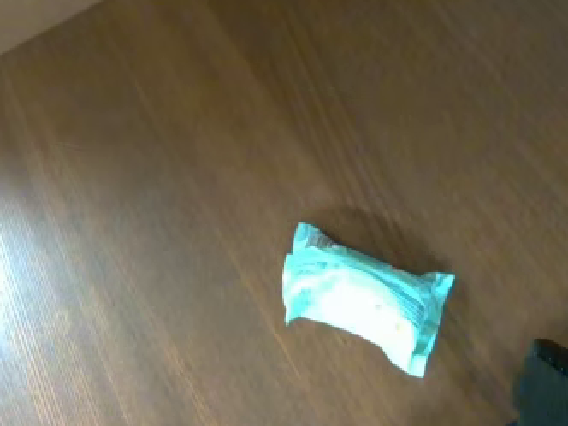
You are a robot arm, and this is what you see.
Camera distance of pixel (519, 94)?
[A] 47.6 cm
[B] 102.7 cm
A
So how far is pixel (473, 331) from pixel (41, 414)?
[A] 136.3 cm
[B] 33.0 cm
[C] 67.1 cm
B
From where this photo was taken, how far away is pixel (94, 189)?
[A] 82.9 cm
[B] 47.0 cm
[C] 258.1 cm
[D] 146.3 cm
B
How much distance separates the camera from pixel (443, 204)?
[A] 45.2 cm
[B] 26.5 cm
A
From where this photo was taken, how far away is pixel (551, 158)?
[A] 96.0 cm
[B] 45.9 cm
B
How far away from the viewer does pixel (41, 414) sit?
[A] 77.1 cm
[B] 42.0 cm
B
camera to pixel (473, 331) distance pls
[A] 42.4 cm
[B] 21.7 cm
A
